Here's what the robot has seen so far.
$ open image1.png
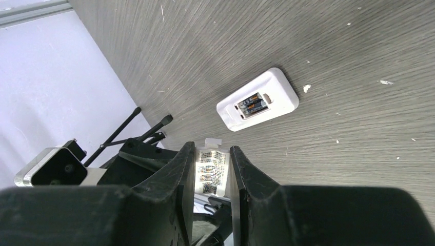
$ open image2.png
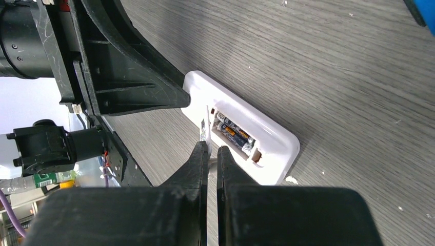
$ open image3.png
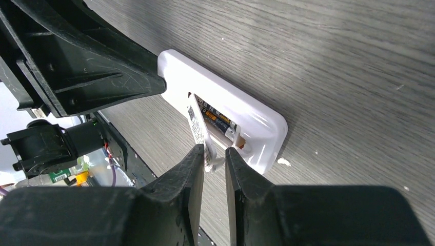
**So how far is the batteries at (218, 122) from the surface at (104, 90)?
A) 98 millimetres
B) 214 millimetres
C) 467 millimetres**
A

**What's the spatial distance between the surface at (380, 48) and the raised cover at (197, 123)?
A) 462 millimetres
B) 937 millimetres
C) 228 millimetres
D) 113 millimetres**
D

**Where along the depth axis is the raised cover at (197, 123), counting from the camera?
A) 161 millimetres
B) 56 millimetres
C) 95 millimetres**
A

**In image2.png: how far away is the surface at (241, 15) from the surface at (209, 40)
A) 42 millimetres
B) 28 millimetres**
A

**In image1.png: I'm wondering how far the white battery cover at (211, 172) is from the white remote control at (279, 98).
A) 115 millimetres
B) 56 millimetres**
A

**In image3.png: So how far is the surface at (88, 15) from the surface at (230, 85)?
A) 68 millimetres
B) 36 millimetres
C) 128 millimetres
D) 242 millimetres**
C

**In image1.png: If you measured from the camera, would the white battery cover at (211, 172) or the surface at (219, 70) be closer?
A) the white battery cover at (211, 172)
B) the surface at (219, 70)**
A

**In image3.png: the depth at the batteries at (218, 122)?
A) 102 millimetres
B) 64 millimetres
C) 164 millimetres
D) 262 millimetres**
C

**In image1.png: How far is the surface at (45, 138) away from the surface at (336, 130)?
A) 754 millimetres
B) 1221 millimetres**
A

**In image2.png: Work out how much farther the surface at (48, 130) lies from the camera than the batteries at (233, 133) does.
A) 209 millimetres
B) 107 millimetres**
A

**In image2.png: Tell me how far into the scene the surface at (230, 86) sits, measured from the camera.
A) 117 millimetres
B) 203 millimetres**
B

